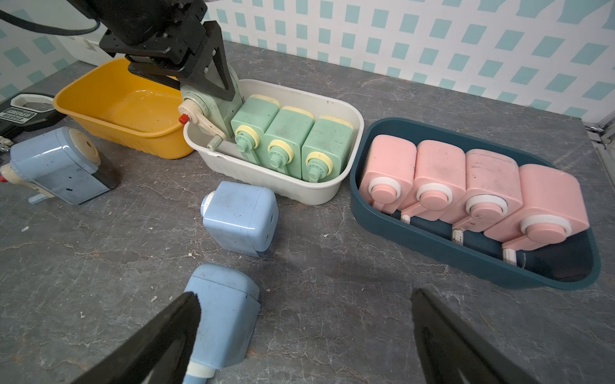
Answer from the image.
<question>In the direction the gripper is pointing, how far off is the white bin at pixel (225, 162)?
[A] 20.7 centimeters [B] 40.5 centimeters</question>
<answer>A</answer>
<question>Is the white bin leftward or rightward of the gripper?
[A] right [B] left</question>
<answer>B</answer>
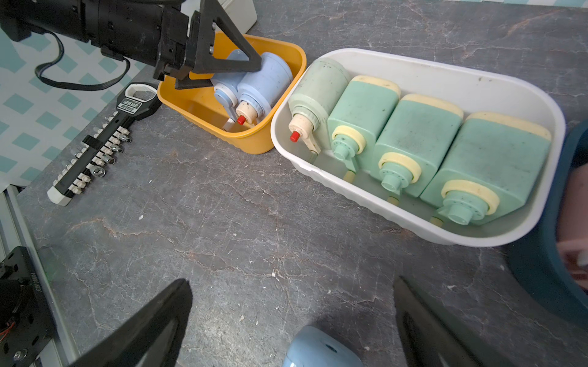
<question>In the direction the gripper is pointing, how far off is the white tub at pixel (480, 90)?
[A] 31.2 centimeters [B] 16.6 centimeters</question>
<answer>B</answer>
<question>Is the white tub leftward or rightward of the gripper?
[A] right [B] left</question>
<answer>A</answer>
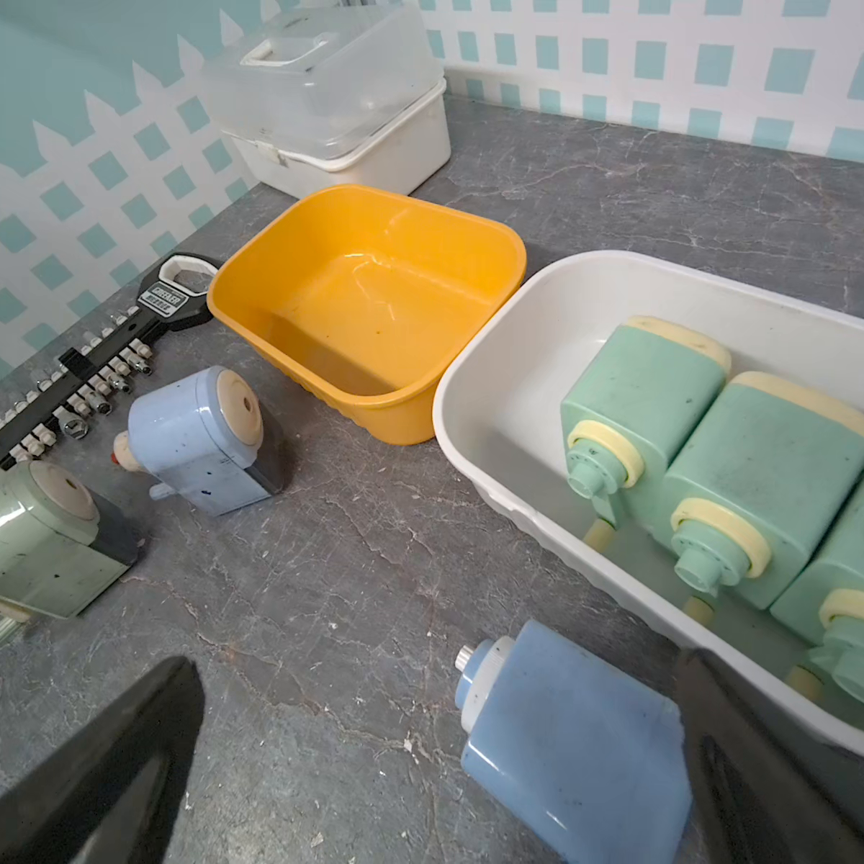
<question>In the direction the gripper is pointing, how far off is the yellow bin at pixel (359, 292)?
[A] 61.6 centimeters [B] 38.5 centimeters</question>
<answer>B</answer>
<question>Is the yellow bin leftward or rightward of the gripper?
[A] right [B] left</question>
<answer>B</answer>
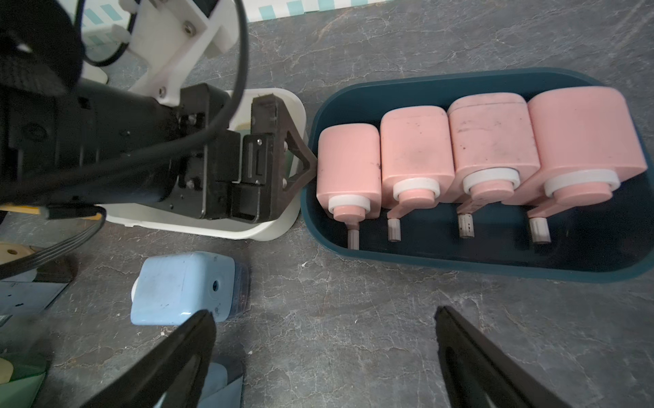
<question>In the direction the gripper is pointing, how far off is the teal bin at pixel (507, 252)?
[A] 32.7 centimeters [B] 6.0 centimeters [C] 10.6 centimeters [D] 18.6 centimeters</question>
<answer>C</answer>
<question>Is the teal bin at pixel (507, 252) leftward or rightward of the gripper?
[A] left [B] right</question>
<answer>B</answer>
